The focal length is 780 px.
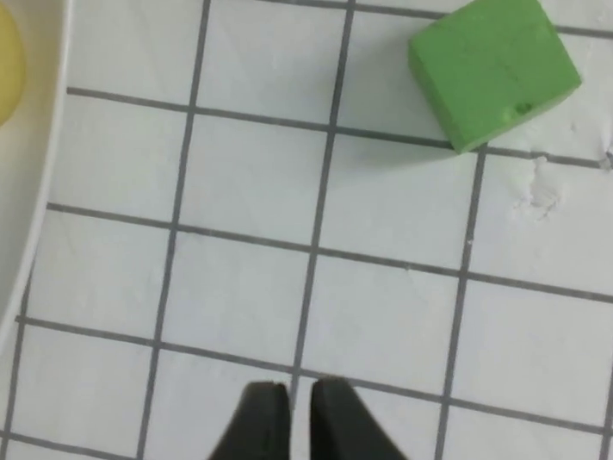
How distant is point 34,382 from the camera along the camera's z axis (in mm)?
271

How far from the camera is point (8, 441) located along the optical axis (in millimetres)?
271

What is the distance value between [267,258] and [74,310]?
0.071 metres

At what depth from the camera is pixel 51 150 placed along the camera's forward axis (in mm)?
251

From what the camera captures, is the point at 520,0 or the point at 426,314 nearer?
the point at 520,0

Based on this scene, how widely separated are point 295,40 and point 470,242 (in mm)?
88

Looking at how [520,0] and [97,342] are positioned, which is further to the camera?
[97,342]

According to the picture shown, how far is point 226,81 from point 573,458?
0.543 ft

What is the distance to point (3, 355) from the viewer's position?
0.271 metres

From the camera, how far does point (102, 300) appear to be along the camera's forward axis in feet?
0.880

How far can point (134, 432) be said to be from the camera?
26.6cm

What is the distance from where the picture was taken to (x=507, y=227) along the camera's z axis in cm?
25.3

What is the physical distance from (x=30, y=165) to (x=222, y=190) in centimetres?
6.6

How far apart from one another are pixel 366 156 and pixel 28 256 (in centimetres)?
11.6

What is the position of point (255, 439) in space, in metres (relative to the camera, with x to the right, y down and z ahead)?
(-0.006, 0.026, 0.095)

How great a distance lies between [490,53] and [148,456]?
0.559ft

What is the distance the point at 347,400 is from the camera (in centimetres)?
10.6

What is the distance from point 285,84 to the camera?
0.263 m

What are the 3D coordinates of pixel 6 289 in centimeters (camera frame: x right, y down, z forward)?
(-10.0, 2.0, 25.7)

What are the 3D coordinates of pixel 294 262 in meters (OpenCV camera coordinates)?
(-0.004, 0.011, 0.261)

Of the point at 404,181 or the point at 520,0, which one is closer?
the point at 520,0
